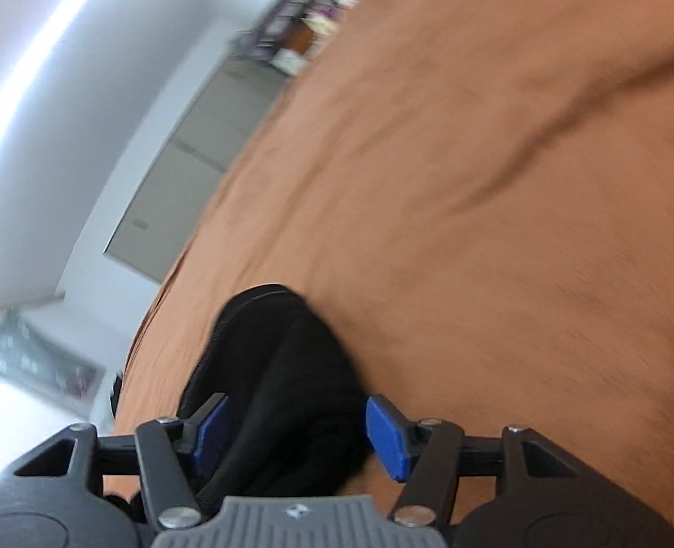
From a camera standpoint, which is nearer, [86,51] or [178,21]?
[86,51]

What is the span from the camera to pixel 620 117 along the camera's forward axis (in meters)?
0.17

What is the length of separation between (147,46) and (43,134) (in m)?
1.38

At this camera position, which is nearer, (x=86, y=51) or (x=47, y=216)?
(x=86, y=51)

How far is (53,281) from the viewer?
375.0cm

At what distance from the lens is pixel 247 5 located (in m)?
3.20

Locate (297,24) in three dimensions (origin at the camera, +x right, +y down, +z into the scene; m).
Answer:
(-0.254, -1.879, 2.563)

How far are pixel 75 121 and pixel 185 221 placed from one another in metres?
1.75

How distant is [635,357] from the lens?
0.380 feet

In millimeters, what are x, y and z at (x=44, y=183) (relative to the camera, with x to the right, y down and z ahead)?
(-2656, -913, 2884)

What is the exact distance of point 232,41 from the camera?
3.94 meters

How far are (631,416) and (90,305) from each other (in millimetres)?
5003

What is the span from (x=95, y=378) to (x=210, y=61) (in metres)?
3.66

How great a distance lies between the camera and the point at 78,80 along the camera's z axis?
258.0 centimetres

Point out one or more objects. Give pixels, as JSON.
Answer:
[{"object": "pants", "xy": [283, 354]}, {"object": "brown sheet", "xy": [490, 188]}]

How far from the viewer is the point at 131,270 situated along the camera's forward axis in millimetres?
4175

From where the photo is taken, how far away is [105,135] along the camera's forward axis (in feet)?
11.28

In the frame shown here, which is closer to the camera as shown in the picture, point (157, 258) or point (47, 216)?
point (47, 216)
